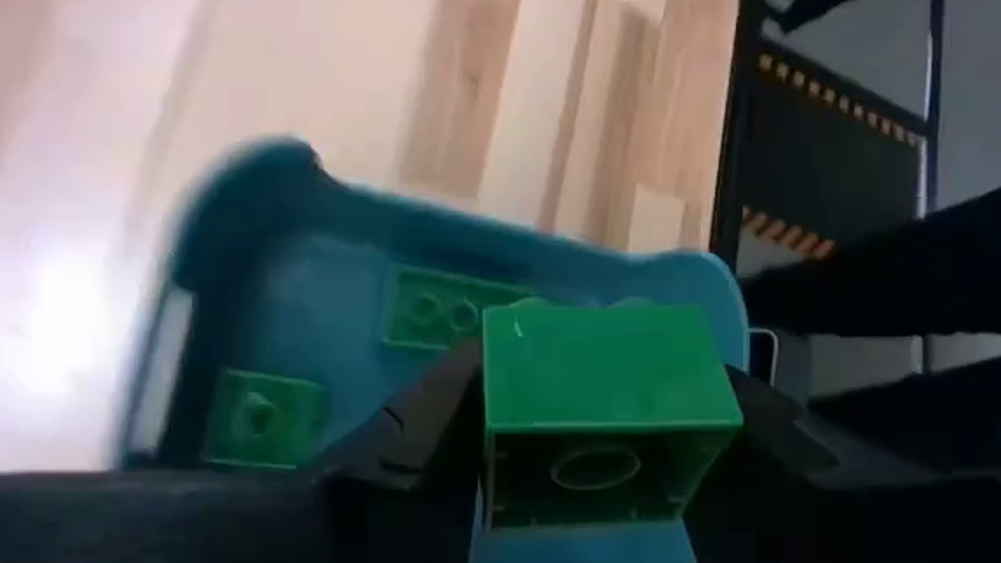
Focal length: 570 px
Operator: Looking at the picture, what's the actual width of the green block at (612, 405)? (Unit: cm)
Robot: 3.3 centimetres or so.
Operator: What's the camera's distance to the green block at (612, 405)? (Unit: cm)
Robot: Around 7.0 centimetres.
